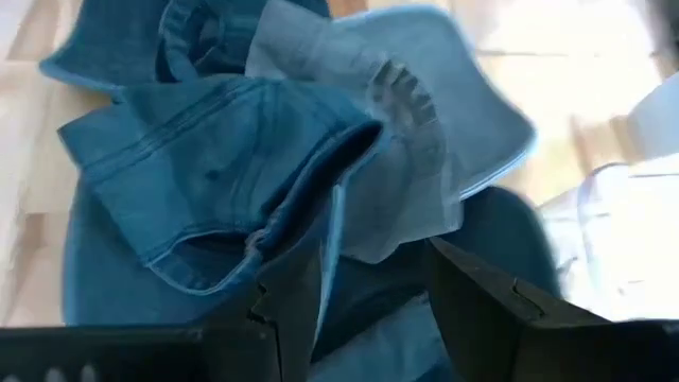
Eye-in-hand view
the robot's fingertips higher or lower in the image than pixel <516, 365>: Higher.
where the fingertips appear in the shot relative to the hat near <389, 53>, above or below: Below.
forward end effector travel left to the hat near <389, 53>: 206 mm.
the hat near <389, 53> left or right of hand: Right.
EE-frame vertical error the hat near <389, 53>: 63 mm up.
